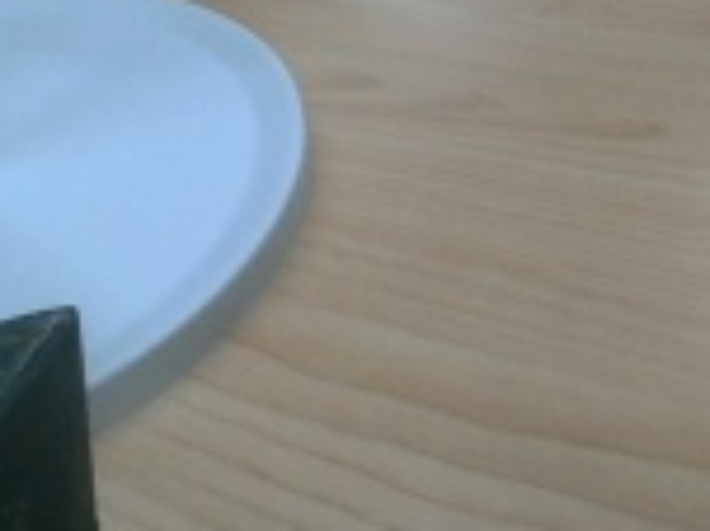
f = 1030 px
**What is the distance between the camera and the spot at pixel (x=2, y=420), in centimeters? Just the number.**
8

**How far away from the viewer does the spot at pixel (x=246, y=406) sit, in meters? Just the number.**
0.22

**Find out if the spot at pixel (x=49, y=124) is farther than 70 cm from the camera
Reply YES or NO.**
NO

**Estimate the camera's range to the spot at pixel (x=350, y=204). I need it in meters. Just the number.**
0.27

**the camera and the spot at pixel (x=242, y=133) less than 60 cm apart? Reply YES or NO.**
YES

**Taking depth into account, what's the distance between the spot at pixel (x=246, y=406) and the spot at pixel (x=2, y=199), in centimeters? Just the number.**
10

